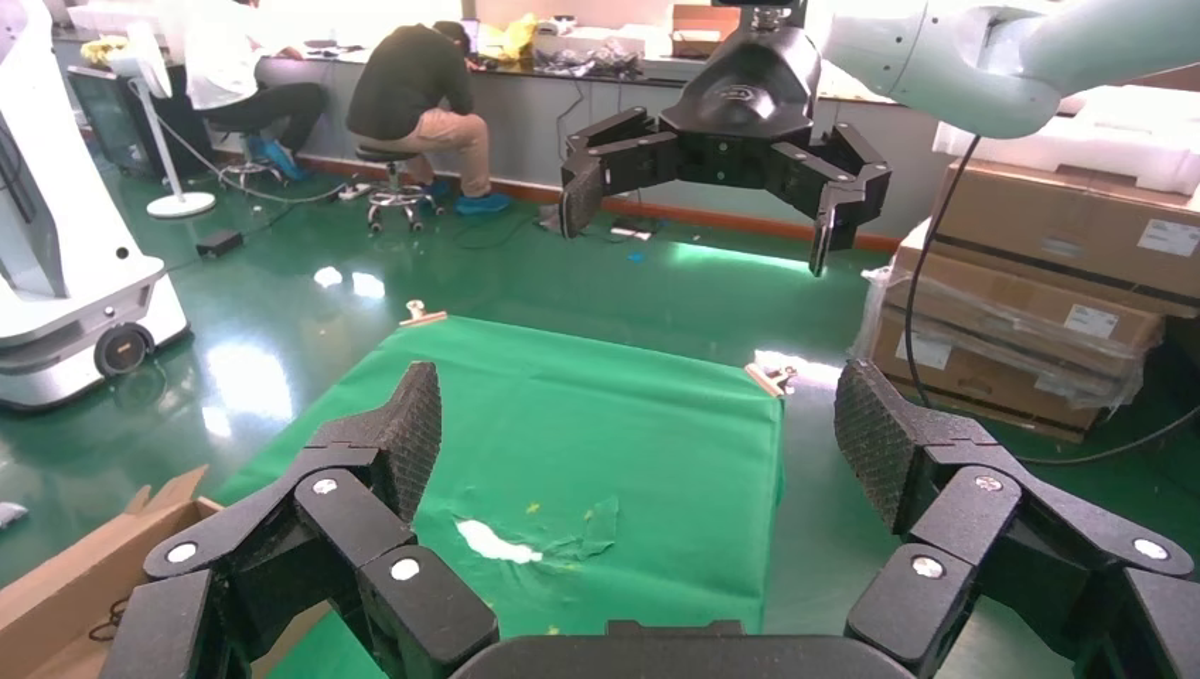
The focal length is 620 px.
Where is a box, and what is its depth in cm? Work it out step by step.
Position in the image: (1097, 236)
Edges: (1063, 287), (1095, 171)
Size in pixels = √((1095 − 1063)² + (287 − 171)²) = 120 px
Physical size ≈ 31.5 cm
Distance from the camera = focal length × physical size / size in pixels = 620 × 31.5 / 120 = 162.8 cm
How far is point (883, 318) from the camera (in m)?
1.935
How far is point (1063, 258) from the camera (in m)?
1.631
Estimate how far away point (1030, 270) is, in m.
1.681
